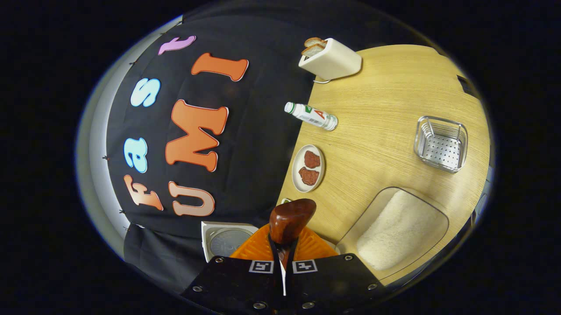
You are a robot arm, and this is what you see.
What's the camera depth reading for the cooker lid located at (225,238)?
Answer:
approximately 37.4 cm
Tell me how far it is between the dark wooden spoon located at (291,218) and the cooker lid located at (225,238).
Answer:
approximately 43.1 cm
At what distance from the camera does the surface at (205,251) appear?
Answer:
approximately 31.4 cm
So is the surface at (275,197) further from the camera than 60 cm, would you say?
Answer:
yep
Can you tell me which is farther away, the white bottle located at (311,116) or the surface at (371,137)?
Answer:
the white bottle located at (311,116)
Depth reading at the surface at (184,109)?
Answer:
approximately 52.1 cm
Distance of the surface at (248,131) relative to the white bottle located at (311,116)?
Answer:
approximately 38.1 cm
